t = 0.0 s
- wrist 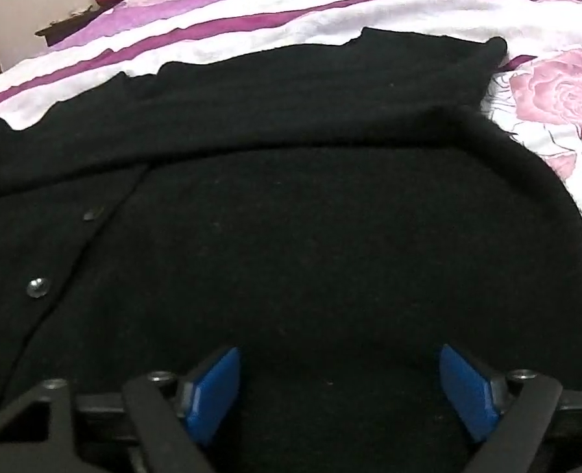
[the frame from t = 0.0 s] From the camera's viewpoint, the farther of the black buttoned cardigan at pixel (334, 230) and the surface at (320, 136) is the surface at (320, 136).
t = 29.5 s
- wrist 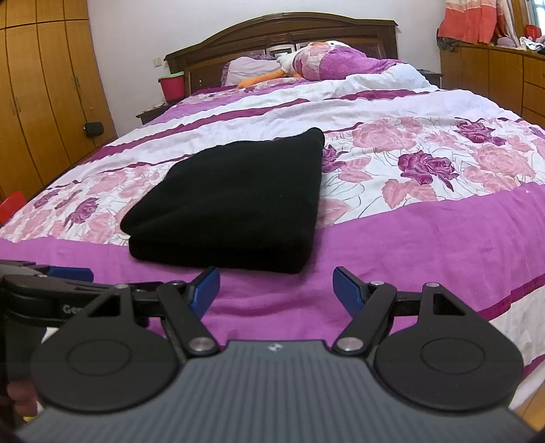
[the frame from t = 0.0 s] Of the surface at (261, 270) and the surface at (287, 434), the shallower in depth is the surface at (287, 434).
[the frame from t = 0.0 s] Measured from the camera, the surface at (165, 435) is 2.9 inches away.
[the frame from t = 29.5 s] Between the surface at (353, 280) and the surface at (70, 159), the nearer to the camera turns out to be the surface at (353, 280).
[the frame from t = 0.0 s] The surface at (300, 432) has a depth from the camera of 4.8 inches.
